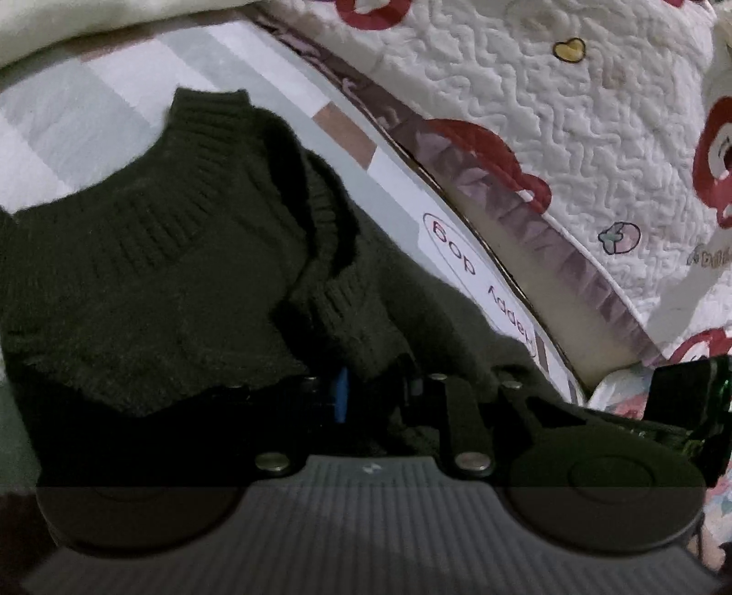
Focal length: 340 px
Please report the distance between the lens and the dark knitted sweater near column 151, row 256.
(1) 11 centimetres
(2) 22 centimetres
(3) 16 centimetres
(1) 11 centimetres
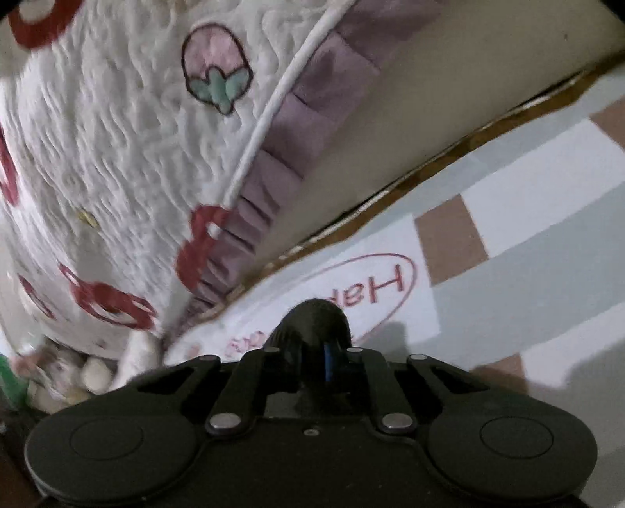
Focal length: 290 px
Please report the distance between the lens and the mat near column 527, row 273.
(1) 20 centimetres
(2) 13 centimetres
(2) 13 centimetres
